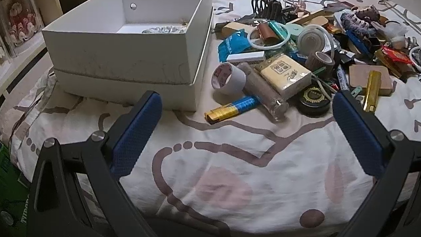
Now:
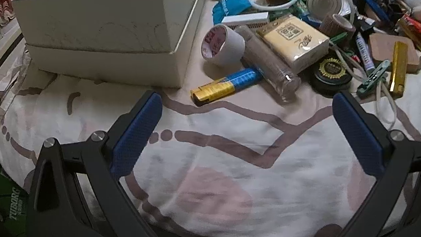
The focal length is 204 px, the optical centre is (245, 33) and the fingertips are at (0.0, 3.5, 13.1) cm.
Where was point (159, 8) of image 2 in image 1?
[184, 52]
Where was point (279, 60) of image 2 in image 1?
[272, 90]
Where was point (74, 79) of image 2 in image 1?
[102, 102]
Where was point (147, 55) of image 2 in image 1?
[170, 86]
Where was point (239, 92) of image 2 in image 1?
[241, 114]
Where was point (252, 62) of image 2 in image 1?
[251, 91]
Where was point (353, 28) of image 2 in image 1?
[332, 62]
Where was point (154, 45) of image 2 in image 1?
[177, 78]
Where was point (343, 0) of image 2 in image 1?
[326, 39]
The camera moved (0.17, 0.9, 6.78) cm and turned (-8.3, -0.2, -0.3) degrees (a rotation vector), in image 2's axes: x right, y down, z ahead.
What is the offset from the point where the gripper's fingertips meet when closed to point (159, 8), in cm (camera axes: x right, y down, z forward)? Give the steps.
Match in image 1: (184, 52)
Lens distortion: too large to triangulate
Depth by eye ≈ 15.7 cm
Right of the camera ≈ -7.1 cm
Down from the camera ≈ -2.1 cm
Offset = (right, down, depth) - fingertips = (-7.1, -2.1, 15.7) - (0.0, 3.5, 13.1) = (-7.1, -5.6, 2.6) cm
Between the fingers? no
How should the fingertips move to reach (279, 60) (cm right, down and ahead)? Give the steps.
Match in image 1: (272, 90)
Lens distortion: small
Without the rotation = (272, 90) rotated by (8.3, 0.2, 0.3) degrees = (272, 59)
Disparity in x = 272 - 279 = -7 px, too small to triangulate
Depth by eye ≈ 20.4 cm
Right of the camera = (x - centre x) * depth / focal length = (279 - 245) * 20.4 / 204 = 3.4 cm
Down from the camera = (y - centre y) * depth / focal length = (60 - 33) * 20.4 / 204 = 2.7 cm
Offset = (right, down, depth) - fingertips = (3.4, 2.7, 20.4) - (0.0, 3.5, 13.1) = (3.4, -0.8, 7.3) cm
Between the fingers? no
